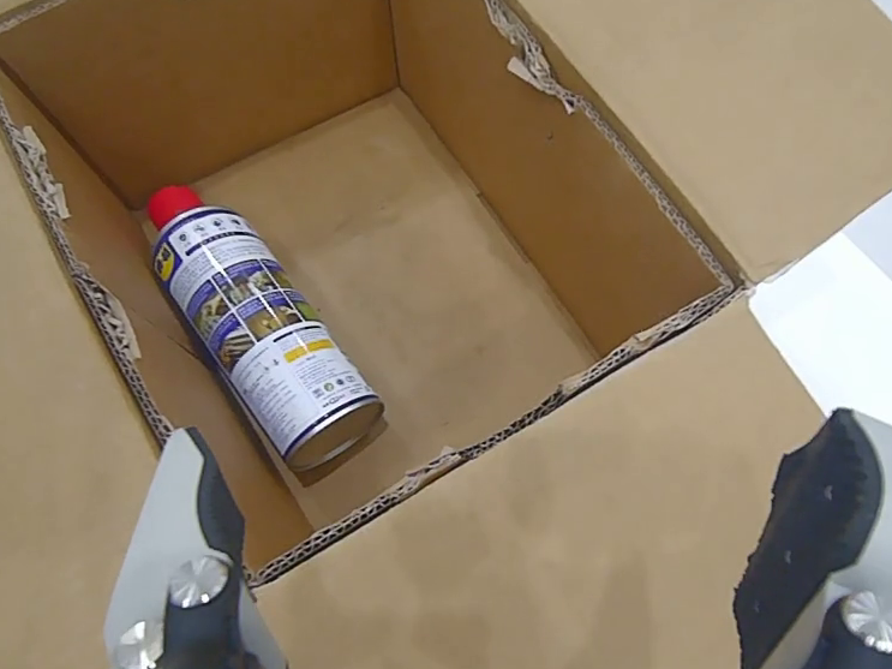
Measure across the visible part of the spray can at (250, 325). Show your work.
Actual size ≈ 6.5 cm
Opposite edges: (207, 358), (299, 290)
Size in pixels = √((299 − 207)² + (358 − 290)²) = 114 px
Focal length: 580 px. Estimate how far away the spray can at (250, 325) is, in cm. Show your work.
Distance from the camera = focal length × actual size ÷ size in pixels = 580 × 6.5 ÷ 114 = 33.1 cm
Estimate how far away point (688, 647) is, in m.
0.20
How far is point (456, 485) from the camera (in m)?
0.21
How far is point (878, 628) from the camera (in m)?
0.07
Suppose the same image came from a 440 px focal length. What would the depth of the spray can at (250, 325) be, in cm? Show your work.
Distance from the camera = focal length × actual size ÷ size in pixels = 440 × 6.5 ÷ 114 = 25.1 cm
